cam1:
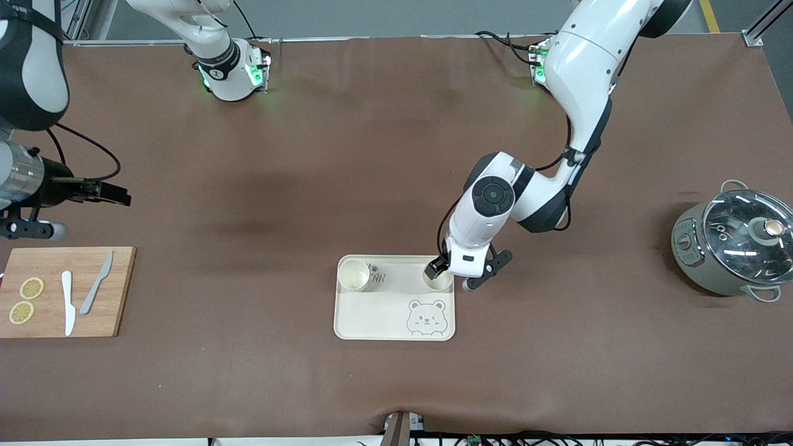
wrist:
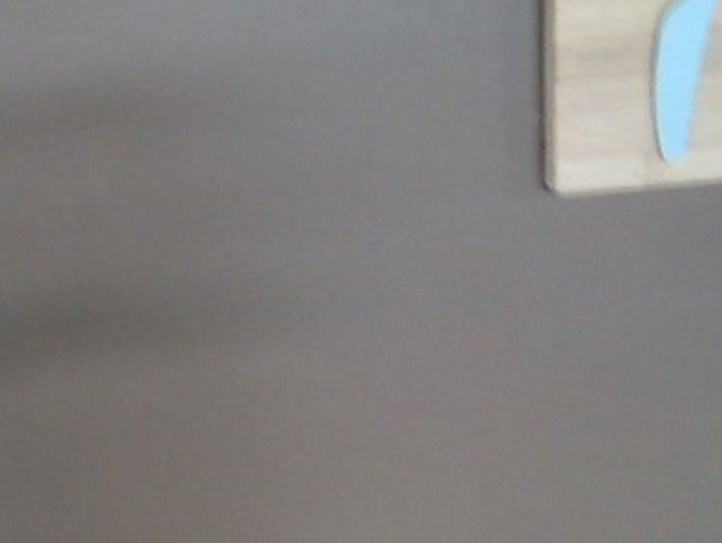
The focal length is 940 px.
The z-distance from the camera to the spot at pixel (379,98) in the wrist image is 18.3 in.
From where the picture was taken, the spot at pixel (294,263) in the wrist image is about 19.0 in away.
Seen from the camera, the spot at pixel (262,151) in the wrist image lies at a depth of 18.3 in.
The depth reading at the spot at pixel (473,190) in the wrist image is 19.1 in.
